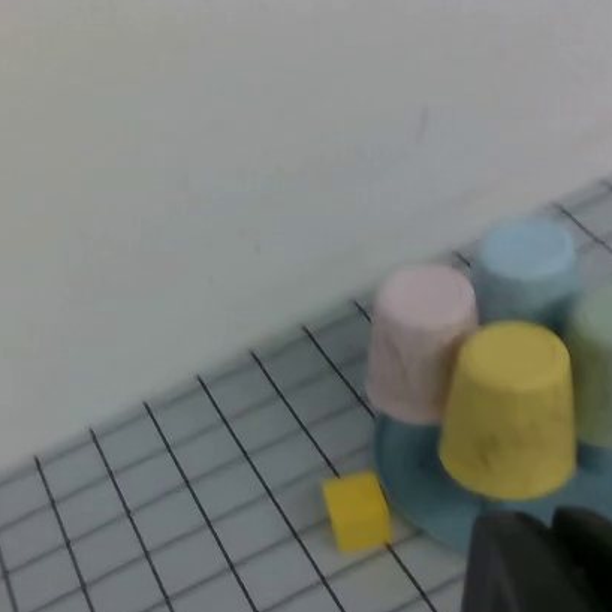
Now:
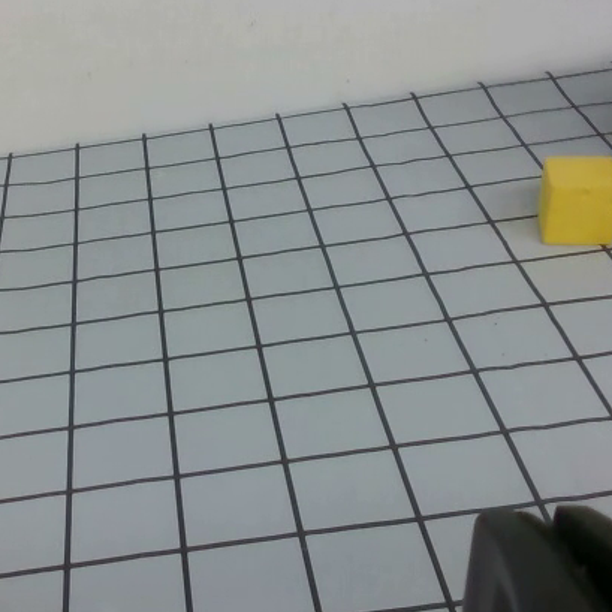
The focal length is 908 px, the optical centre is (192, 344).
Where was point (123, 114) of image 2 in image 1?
out of view
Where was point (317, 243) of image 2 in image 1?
[162, 596]
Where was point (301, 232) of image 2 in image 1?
[146, 586]
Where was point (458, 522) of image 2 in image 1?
out of view
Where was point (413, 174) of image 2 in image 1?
[222, 485]
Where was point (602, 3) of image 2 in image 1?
[330, 269]
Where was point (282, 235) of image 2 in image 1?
[131, 594]
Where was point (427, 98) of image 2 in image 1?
[212, 378]
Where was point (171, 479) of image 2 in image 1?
out of view
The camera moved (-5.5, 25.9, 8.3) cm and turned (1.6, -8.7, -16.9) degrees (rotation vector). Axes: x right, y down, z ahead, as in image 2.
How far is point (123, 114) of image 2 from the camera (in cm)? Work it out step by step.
Same point in image 1: out of view, so can't triangulate
Depth by eye ≈ 68.4 cm
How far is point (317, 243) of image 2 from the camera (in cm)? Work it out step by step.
Same point in image 1: (162, 596)
Lens distortion: small
Without the rotation = (162, 596) rotated by (-1.6, 8.7, 16.9) degrees = (222, 624)
Parallax in y = 624 - 243 = 381 px
Pixels from centre = 624 - 344 = 280 px
Depth = (focal length × move down - pixels from centre × move ahead) / parallax = (908 × 25.9 - 280 × 8.3) / 381 = (23517.2 - 2324) / 381 = 21193.2 / 381 = 55.6 cm
